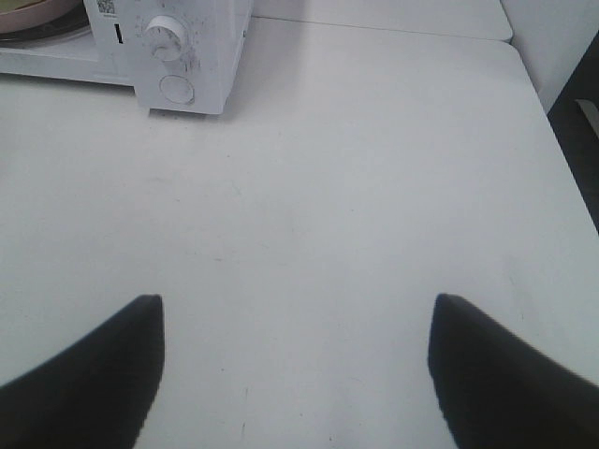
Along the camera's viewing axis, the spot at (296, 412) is 34.0 cm out.
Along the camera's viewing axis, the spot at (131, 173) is 47.7 cm out.
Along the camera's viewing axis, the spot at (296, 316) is 38.7 cm out.
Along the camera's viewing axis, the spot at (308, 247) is 43.3 cm out.
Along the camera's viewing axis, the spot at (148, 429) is 32.8 cm out.
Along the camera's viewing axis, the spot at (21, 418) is 6.5 cm out.
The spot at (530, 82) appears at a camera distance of 63.4 cm.
